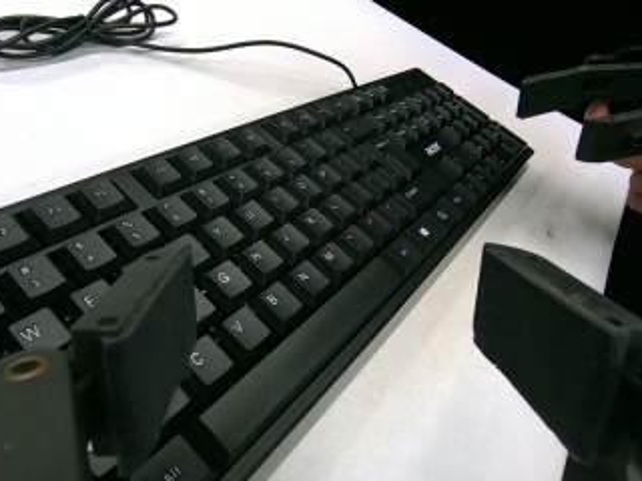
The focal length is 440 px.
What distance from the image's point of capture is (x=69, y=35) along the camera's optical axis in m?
0.24

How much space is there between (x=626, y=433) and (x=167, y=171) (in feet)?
0.57

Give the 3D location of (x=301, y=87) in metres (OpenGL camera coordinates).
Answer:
(-0.015, 0.115, -0.324)

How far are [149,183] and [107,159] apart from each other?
0.143ft

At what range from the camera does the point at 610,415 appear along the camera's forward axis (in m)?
0.07

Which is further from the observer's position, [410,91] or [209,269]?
[410,91]

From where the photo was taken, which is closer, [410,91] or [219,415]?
[219,415]

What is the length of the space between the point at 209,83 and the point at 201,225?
147 millimetres

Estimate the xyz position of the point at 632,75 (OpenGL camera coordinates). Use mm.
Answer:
(187, 99, -268)

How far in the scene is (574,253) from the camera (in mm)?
306

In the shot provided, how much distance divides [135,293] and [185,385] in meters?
0.07

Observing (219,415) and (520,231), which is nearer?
(219,415)

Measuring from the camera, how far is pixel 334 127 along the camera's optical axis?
10.42 inches

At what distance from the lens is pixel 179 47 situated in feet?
0.99

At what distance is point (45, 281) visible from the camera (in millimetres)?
135

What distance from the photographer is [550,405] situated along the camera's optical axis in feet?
0.27

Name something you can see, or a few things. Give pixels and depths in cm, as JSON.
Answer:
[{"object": "keyboard", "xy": [297, 249], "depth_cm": 18.6}]

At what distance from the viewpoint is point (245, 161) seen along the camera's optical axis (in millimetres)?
220
